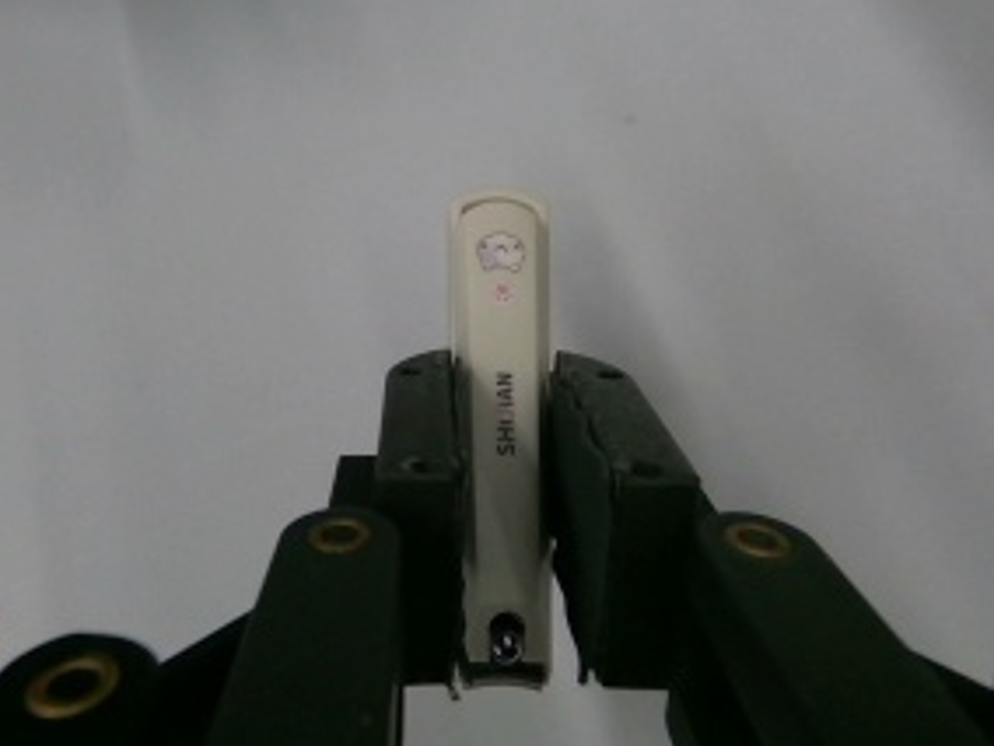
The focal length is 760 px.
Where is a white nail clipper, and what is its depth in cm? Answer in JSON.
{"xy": [502, 253], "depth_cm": 9.4}
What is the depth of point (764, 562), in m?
0.065
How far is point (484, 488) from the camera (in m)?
0.089
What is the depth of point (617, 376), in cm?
9.8
